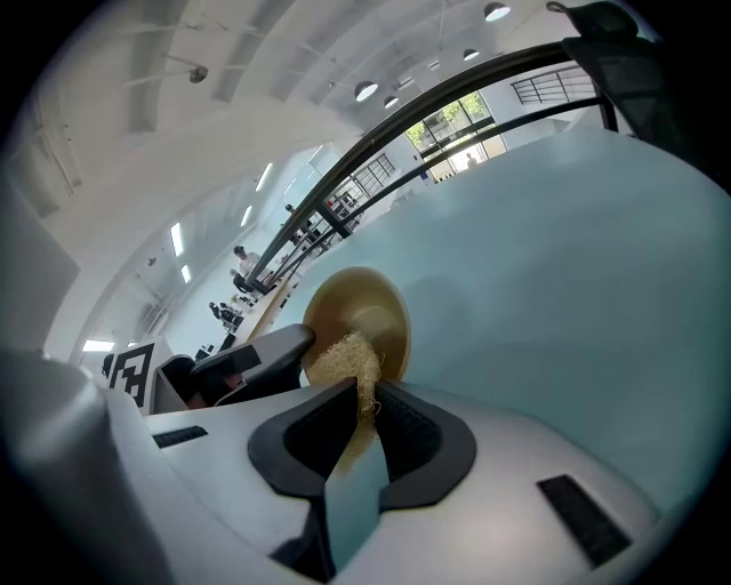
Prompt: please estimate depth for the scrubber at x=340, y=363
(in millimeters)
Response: 122

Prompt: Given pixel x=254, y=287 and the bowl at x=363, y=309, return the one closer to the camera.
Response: bowl at x=363, y=309

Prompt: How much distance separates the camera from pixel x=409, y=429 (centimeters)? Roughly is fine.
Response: 7

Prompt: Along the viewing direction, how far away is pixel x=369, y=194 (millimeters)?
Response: 4474

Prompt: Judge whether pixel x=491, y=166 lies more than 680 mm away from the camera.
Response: No

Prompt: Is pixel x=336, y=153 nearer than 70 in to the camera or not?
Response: No

